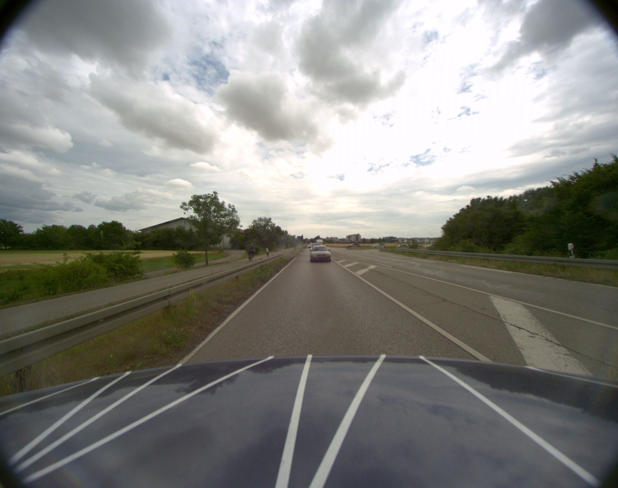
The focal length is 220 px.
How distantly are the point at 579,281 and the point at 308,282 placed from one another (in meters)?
9.73

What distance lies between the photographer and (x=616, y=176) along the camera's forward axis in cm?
1243

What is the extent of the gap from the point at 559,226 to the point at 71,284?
89.2 feet

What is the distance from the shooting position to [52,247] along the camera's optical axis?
54000 mm

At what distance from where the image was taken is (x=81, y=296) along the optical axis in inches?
315

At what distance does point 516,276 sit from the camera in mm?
9518

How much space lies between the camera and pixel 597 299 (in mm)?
5738

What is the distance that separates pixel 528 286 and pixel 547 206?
11.9 m

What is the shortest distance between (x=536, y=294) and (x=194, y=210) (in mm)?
21870

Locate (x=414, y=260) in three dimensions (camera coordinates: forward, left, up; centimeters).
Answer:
(1843, -890, -122)

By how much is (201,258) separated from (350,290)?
32.4m

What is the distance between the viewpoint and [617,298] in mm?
5820

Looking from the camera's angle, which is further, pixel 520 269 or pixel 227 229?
pixel 227 229

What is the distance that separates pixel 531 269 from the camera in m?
9.90

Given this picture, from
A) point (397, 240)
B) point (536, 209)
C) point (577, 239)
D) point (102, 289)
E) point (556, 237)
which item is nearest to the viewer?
point (102, 289)

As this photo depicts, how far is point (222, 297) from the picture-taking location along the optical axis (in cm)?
613

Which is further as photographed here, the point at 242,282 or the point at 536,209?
the point at 536,209

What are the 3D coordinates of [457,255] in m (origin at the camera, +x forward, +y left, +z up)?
(15.60, -10.61, -0.61)

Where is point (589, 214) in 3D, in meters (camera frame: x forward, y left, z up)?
(13.15, -16.94, 1.92)

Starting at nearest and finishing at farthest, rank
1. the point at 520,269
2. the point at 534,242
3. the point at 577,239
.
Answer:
the point at 520,269 → the point at 577,239 → the point at 534,242

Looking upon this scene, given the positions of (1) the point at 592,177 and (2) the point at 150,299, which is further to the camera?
(1) the point at 592,177

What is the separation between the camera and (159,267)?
21853 mm

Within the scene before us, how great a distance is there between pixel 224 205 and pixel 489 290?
67.1 feet
